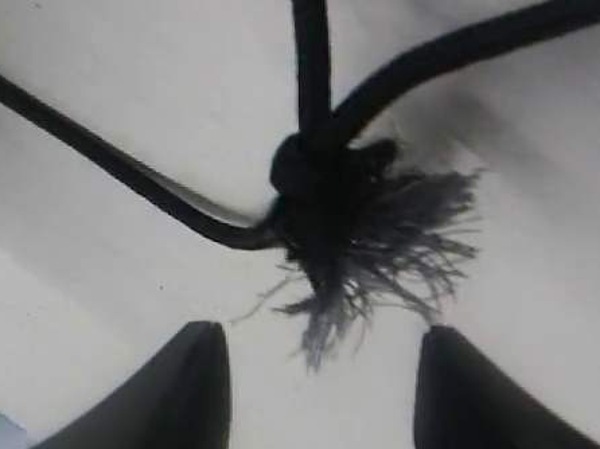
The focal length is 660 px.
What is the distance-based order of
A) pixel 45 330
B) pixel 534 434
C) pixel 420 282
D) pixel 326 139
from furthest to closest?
pixel 45 330 → pixel 420 282 → pixel 326 139 → pixel 534 434

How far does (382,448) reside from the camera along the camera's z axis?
270 millimetres

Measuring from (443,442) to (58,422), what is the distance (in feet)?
1.240

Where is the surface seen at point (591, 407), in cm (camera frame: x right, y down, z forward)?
(8.9, 5.6, 20.0)

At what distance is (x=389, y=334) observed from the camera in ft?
0.733

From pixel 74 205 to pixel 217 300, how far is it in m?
0.067

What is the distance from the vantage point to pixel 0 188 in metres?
0.281

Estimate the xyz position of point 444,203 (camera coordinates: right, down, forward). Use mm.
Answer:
(39, -6, 176)

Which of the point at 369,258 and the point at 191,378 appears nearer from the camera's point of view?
the point at 191,378

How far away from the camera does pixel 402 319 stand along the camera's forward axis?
21.5cm

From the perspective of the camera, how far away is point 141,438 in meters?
0.077

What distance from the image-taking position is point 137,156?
22.7cm

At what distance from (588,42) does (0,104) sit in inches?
7.84

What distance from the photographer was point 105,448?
0.075 meters

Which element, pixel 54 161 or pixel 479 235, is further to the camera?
pixel 54 161

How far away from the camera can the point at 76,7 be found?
0.197 meters

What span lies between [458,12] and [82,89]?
0.421 ft

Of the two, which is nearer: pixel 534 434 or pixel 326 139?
pixel 534 434

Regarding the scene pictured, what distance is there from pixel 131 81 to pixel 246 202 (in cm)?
5.1

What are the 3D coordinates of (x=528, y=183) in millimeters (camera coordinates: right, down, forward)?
(57, -10, 162)

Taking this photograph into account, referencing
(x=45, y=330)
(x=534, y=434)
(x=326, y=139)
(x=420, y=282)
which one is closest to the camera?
(x=534, y=434)

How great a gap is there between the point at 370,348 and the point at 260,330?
1.86 inches

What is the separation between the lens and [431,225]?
7.04 inches
